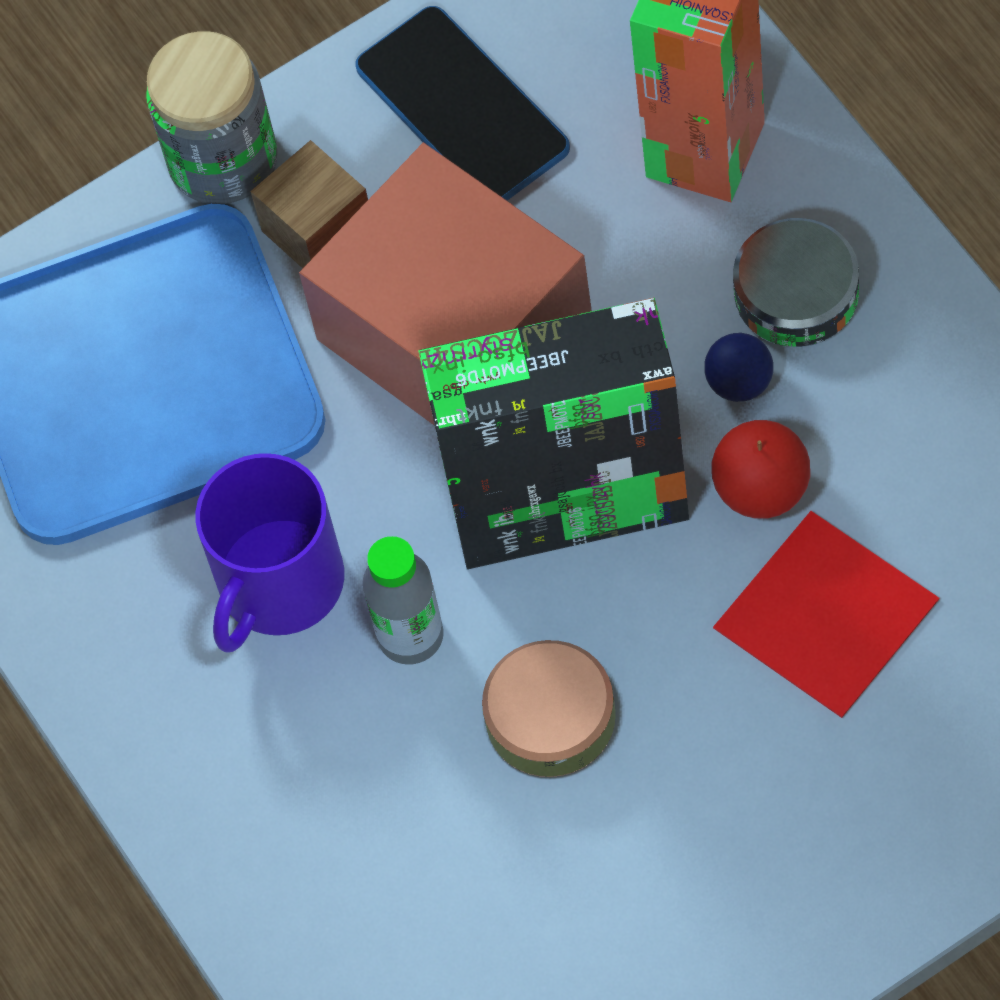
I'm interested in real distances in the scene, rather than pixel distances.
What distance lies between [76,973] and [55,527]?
0.923 m

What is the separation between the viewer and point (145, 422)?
280.3cm

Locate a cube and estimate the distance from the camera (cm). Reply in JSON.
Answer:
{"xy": [306, 202], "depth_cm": 280.6}

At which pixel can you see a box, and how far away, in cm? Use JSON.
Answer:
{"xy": [435, 274], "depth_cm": 272.6}

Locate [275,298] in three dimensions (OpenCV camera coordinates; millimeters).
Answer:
(-154, -138, 2825)

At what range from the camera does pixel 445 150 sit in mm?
2870

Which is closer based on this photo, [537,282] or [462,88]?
[537,282]

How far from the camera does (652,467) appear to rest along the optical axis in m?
2.658

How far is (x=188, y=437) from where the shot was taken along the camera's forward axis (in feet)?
9.170

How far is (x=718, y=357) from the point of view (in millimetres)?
2743

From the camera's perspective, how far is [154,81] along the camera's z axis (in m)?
2.790

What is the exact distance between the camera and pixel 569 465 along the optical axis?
2631 millimetres

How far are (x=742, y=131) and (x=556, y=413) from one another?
0.337 metres

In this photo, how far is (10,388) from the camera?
2.823 m

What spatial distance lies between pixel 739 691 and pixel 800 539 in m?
0.115

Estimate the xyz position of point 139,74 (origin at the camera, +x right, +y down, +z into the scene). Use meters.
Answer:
(-0.351, -0.414, 4.001)

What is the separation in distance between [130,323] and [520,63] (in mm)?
335

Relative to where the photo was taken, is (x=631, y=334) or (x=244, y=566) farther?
(x=244, y=566)
